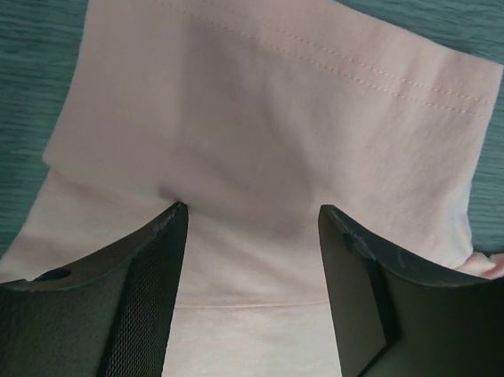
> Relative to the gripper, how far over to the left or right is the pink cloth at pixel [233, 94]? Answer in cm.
left by 0.9 cm
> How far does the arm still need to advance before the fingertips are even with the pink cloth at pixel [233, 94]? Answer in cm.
3.3 cm
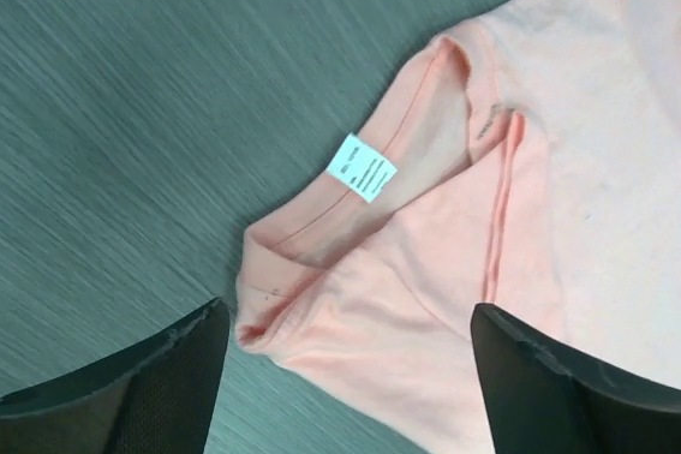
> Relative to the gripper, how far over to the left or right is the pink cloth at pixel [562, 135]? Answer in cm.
right by 13.9 cm
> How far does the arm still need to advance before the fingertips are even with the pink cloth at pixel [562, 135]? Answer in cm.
18.4 cm
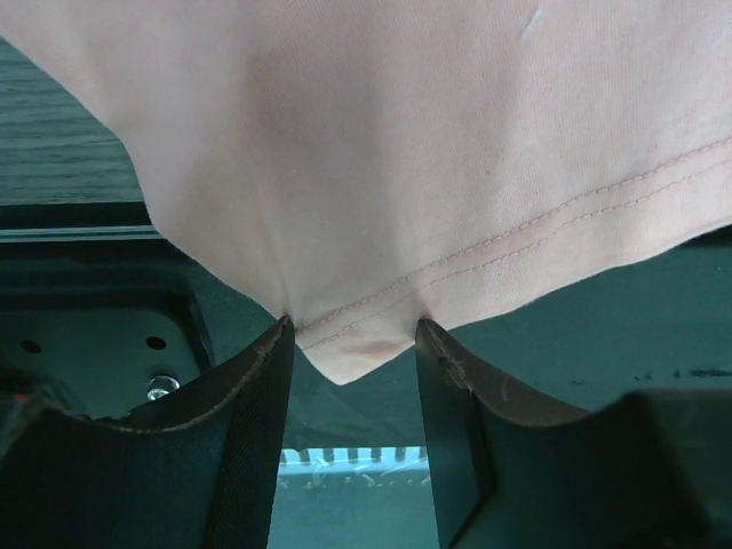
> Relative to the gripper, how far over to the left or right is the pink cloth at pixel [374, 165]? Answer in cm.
right by 0.5 cm
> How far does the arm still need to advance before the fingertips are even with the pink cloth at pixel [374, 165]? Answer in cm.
1.5 cm
